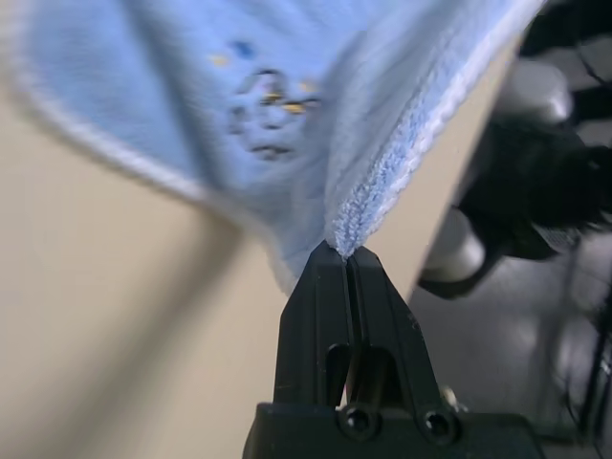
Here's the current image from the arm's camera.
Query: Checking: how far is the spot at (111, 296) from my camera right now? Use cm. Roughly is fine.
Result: About 18 cm
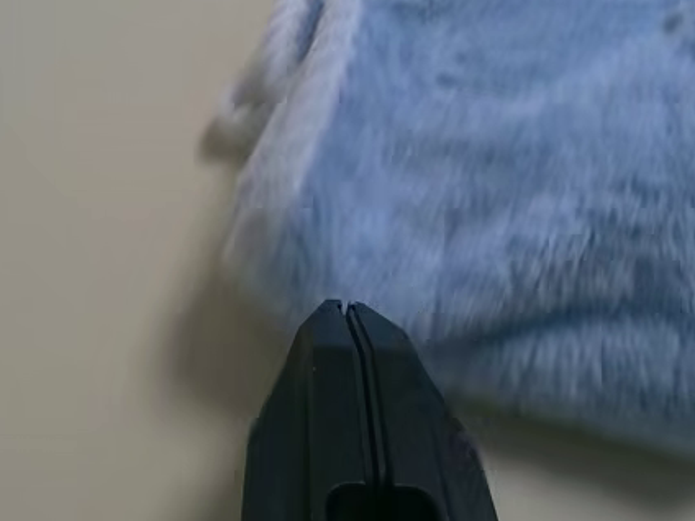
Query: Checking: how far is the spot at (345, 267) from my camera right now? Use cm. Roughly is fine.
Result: About 14 cm
